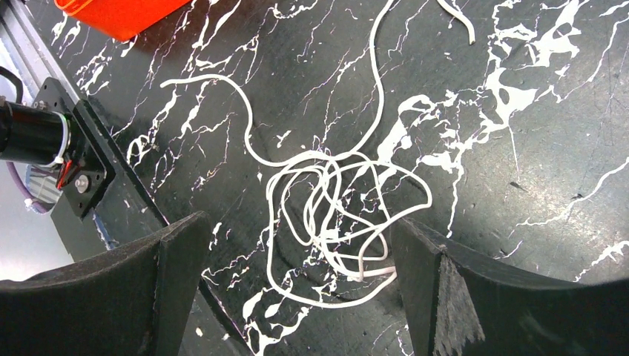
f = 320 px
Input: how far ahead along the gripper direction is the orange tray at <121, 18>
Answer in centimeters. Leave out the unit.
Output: 24.8
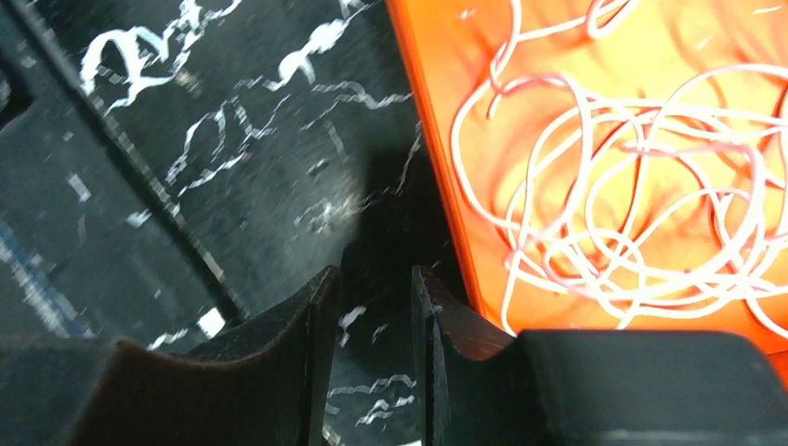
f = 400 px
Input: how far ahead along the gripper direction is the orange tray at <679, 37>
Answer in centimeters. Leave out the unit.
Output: 5.2
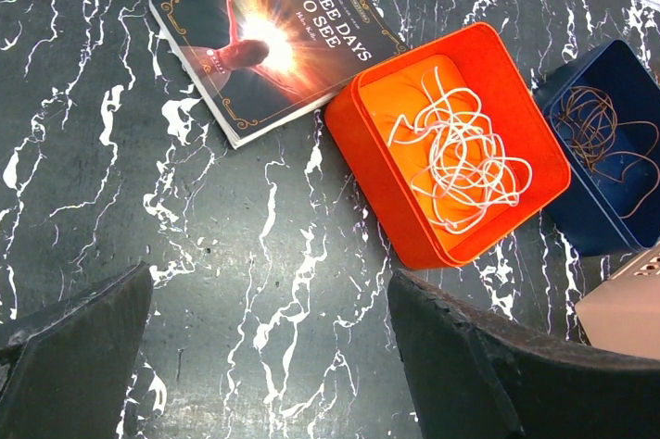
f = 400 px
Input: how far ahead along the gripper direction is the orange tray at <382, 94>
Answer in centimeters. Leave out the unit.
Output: 27.5
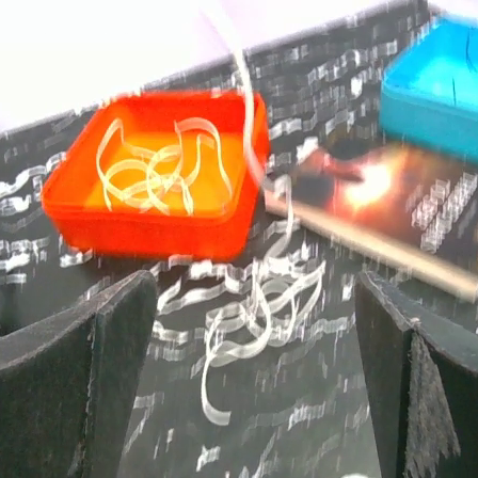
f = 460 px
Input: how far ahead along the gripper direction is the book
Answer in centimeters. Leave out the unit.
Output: 20.2
